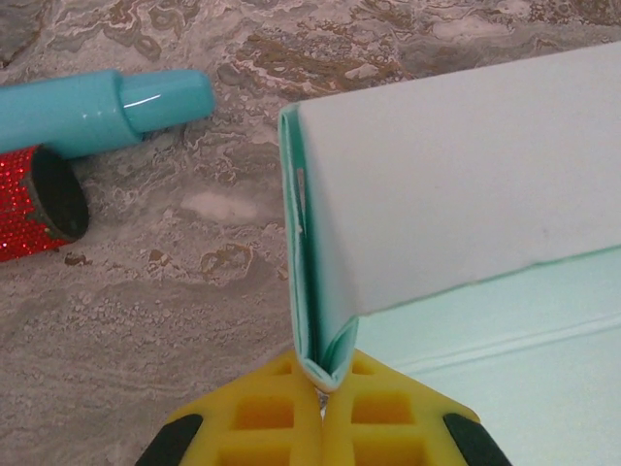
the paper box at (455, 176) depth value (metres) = 0.053
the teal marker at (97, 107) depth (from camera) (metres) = 0.150
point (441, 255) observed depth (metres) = 0.047
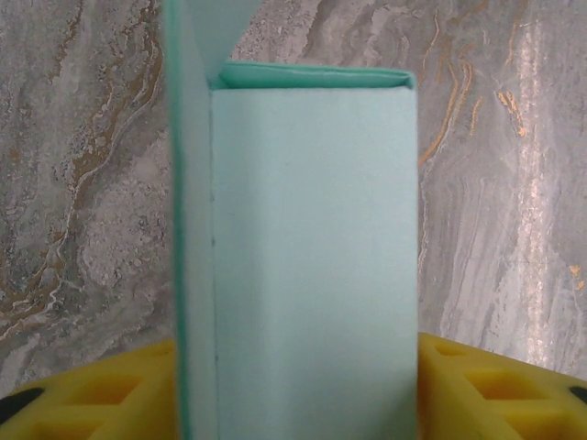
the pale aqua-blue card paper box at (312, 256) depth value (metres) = 0.073
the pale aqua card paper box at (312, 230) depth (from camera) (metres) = 0.072
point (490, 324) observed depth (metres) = 0.168
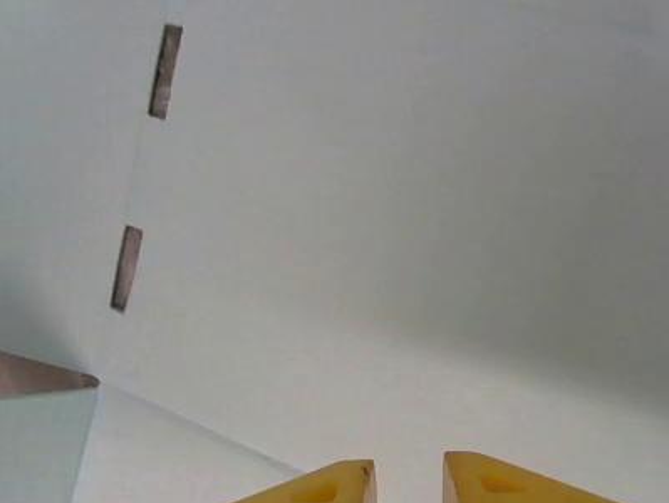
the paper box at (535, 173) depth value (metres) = 0.117
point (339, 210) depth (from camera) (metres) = 0.134
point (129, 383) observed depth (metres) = 0.159
